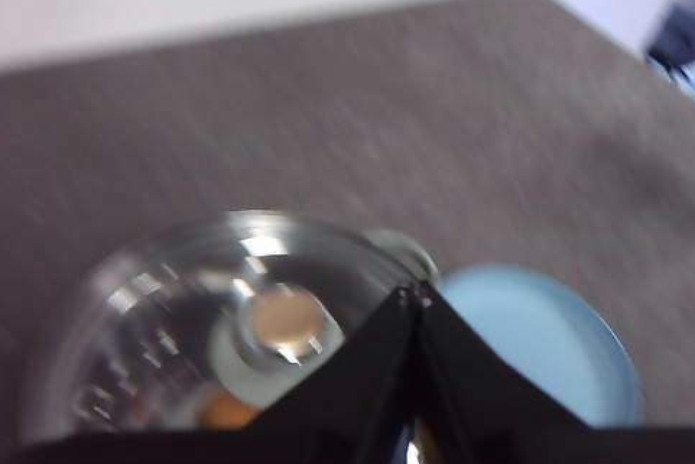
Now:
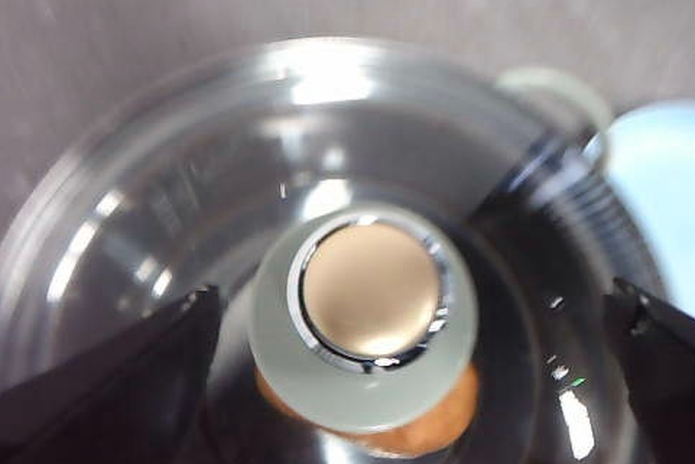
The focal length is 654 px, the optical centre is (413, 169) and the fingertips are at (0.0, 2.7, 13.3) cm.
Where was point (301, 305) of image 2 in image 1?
[249, 328]
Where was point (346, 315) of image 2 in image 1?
[271, 332]
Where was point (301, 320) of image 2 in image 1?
[249, 335]
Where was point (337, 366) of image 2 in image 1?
[264, 362]
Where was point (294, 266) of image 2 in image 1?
[244, 312]
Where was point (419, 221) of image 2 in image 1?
[313, 294]
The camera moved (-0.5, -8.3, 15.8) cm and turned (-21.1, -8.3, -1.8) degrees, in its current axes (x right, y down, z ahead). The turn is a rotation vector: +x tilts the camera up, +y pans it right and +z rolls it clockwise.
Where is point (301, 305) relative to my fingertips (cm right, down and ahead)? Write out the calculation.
Same point in image 1: (249, 328)
Lens distortion: small
Corrected for the turn = (249, 328) rotated by (21.1, 8.3, 1.8) degrees = (349, 79)
Disparity in y = 79 - 305 = -226 px
Pixels from centre = 79 - 169 = -90 px
Depth = (focal length × move down - pixels from centre × move ahead) / disparity = (654 × (-8.3) - (-90) × 15.8) / (-226) = (-5428.2 - (-1422)) / (-226) = -4006.2 / (-226) = 17.7 cm
Right of the camera = (x - centre x) × depth / focal length = (301 - 413) × 17.7 / 654 = -3.0 cm
Down from the camera = (y - centre y) × depth / focal length = (305 - 169) × 17.7 / 654 = 3.7 cm
From the fingertips = (right, down, depth) - fingertips = (-3.0, 3.7, 17.7) - (0.0, 2.7, 13.3) = (-3.0, 1.0, 4.4) cm
If I closed now, would that point be between the fingertips? no
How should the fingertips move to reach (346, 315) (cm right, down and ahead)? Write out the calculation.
Same point in image 1: (271, 332)
Lens distortion: small
Corrected for the turn = (271, 332) rotated by (21.1, 8.3, 1.8) degrees = (370, 83)
Disparity in y = 83 - 315 = -232 px
Pixels from centre = 83 - 169 = -86 px
Depth = (focal length × move down - pixels from centre × move ahead) / disparity = (654 × (-8.3) - (-86) × 15.8) / (-232) = (-5428.2 - (-1358.8)) / (-232) = -4069.4 / (-232) = 17.5 cm
Right of the camera = (x - centre x) × depth / focal length = (346 - 413) × 17.5 / 654 = -1.8 cm
Down from the camera = (y - centre y) × depth / focal length = (315 - 169) × 17.5 / 654 = 3.9 cm
From the fingertips = (right, down, depth) - fingertips = (-1.8, 3.9, 17.5) - (0.0, 2.7, 13.3) = (-1.8, 1.2, 4.2) cm
If I closed now, would that point be between the fingertips? no
